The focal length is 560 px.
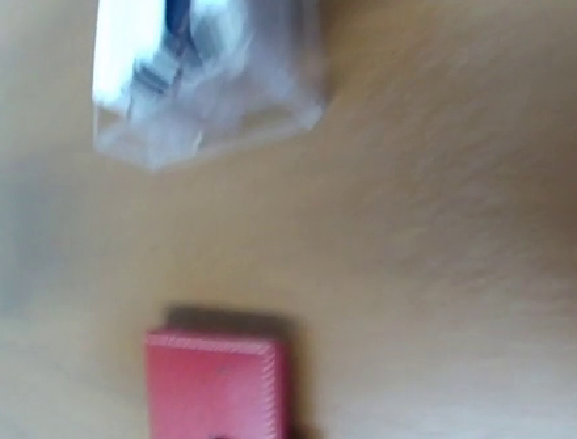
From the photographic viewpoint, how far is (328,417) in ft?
0.639

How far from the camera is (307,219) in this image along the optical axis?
0.204 m

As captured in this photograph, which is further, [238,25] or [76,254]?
[76,254]

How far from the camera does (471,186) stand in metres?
0.166

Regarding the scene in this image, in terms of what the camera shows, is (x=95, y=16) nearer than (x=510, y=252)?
No

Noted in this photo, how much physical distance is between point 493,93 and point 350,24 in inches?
2.45

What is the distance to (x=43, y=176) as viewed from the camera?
0.335 metres

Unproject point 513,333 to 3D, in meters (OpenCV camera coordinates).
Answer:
(0.067, 0.034, 0.155)

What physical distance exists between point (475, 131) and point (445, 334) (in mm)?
65

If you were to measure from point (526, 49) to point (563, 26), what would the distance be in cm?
1.4

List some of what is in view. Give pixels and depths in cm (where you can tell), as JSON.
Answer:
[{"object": "cards", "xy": [163, 12], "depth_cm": 15.6}, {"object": "clear rack", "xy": [264, 100]}]

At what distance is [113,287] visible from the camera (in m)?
0.279

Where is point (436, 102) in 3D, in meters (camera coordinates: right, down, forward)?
(0.048, -0.038, 0.174)

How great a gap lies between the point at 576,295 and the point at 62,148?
292mm

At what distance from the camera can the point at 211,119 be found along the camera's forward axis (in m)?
0.222

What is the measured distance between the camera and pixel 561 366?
14.5cm

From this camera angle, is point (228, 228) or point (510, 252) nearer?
point (510, 252)

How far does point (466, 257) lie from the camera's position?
0.544 ft
